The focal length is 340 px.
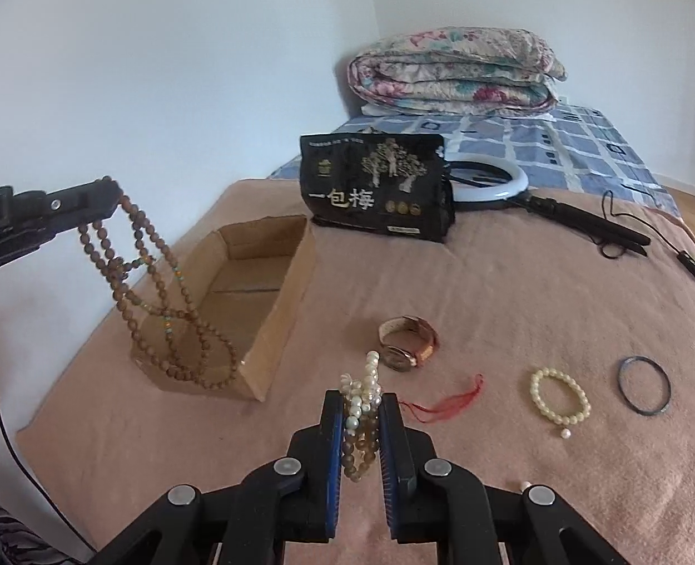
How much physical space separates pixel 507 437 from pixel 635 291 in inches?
10.78

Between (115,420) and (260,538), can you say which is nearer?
(260,538)

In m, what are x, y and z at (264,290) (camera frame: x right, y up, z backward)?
(-0.112, -0.010, -0.453)

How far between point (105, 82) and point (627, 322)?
0.869m

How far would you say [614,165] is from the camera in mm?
634

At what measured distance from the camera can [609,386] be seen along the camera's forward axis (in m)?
0.246

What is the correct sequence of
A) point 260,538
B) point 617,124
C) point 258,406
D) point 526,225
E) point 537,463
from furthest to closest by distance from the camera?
point 617,124, point 526,225, point 258,406, point 537,463, point 260,538

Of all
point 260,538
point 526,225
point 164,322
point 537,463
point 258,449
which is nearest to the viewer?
point 260,538

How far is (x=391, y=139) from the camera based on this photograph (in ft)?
1.415

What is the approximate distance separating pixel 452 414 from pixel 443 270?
0.656ft

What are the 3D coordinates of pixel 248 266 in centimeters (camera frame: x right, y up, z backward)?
(-15.0, 2.5, -50.5)

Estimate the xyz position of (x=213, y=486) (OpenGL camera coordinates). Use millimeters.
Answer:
(-126, -186, -258)

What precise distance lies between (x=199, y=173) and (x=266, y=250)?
326mm

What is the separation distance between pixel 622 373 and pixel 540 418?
109 mm

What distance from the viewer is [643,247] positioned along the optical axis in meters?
0.364

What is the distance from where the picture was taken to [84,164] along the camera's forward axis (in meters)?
0.437

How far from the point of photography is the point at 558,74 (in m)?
0.787

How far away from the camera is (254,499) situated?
0.194 feet

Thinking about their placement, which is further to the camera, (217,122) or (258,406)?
(217,122)

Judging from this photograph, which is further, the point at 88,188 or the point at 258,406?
the point at 258,406

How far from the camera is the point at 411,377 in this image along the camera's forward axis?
31.1cm

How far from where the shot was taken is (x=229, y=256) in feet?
1.740

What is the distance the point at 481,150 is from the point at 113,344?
87.9cm
